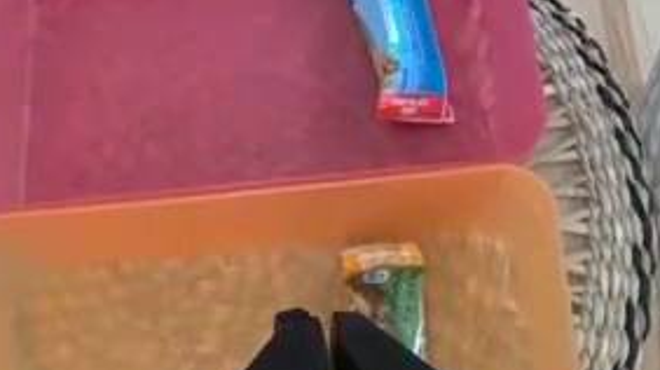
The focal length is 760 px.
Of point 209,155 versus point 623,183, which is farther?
point 209,155

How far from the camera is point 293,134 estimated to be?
1.232 ft

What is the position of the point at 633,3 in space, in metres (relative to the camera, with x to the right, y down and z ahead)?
(0.145, -0.087, 0.384)

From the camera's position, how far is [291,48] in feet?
1.280

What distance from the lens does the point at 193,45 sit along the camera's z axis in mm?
397

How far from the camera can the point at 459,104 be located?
14.56 inches

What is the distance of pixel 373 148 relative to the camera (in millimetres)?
368

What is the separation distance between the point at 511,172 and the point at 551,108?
94mm

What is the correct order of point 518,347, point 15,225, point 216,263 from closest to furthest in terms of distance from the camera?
1. point 15,225
2. point 518,347
3. point 216,263

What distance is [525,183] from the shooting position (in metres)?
0.286

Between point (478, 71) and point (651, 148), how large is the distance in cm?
8.5

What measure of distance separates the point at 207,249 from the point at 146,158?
0.205ft

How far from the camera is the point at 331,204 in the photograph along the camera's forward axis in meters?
0.310

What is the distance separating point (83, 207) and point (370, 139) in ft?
0.462

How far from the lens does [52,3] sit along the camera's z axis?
1.356 feet

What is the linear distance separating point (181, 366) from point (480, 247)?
14.7 cm

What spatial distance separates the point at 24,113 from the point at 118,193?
70 mm

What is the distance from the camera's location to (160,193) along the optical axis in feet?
1.222

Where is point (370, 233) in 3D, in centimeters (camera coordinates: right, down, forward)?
(1.7, 2.1, 34.1)

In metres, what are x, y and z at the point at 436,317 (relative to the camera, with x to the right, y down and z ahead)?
(0.046, 0.059, 0.341)

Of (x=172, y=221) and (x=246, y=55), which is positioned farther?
(x=246, y=55)

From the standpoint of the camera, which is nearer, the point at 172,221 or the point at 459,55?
the point at 172,221

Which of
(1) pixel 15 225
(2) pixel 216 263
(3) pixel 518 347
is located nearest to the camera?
(1) pixel 15 225
